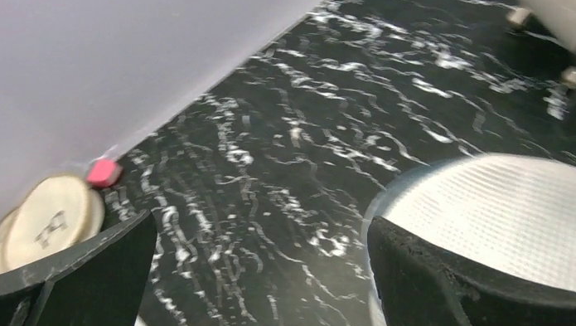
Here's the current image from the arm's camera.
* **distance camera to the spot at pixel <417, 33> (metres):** 0.557
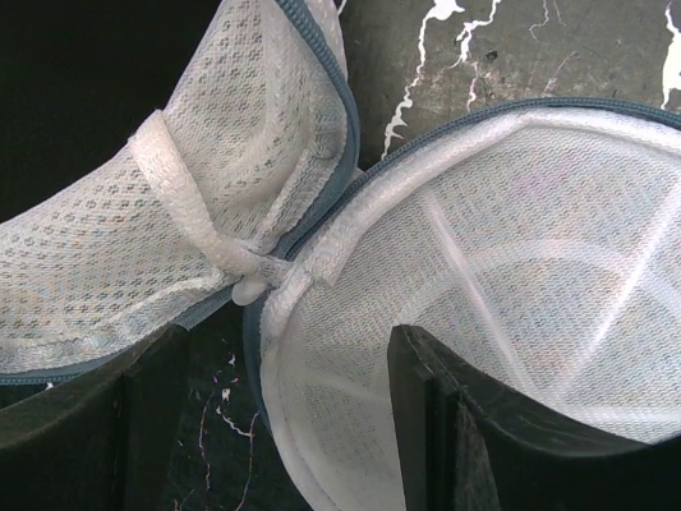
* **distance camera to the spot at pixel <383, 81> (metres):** 0.170
